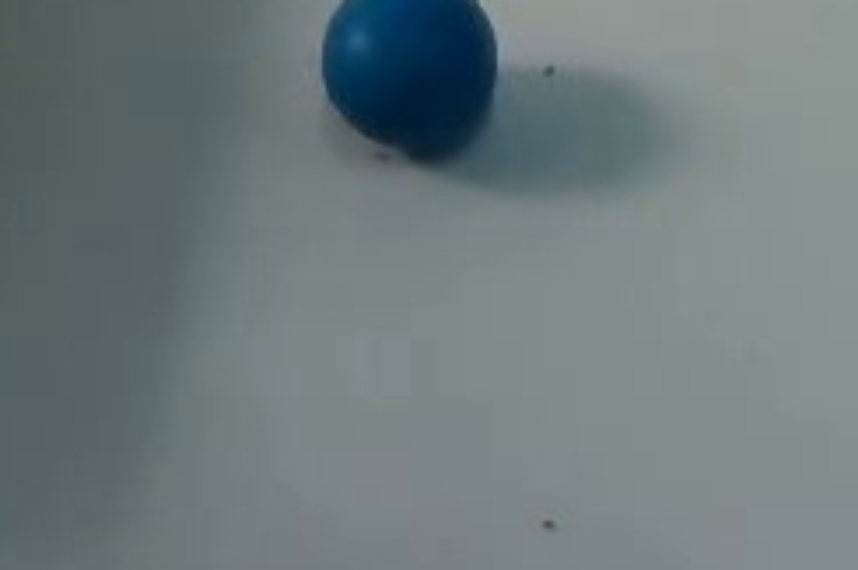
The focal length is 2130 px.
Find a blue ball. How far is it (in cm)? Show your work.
Pixel: (411, 36)
Edge pixels: (326, 32), (492, 88)
Apparent span = √((492 − 326)² + (88 − 32)²) = 175 px
Physical span ≈ 4.2 cm
Distance = focal length × physical span ÷ apparent span = 2130 × 4.2 ÷ 175 = 51.1 cm
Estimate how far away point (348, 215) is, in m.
0.52
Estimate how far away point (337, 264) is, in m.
0.51
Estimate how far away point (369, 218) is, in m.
0.52
